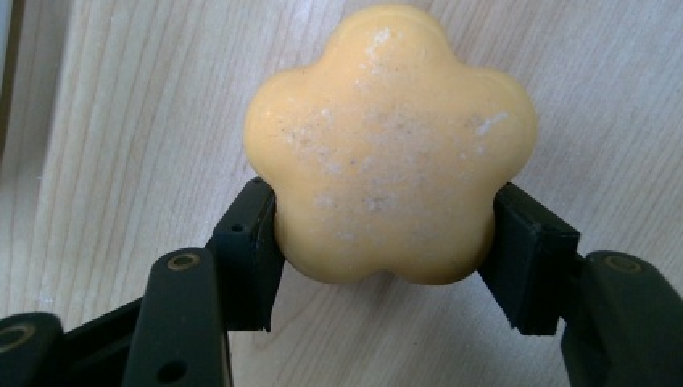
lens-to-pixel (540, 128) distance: 10 centimetres
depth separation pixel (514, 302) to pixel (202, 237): 4 centimetres
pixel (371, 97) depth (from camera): 6 centimetres
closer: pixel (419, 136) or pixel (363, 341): Pixel (419, 136)
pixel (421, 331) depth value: 12 centimetres
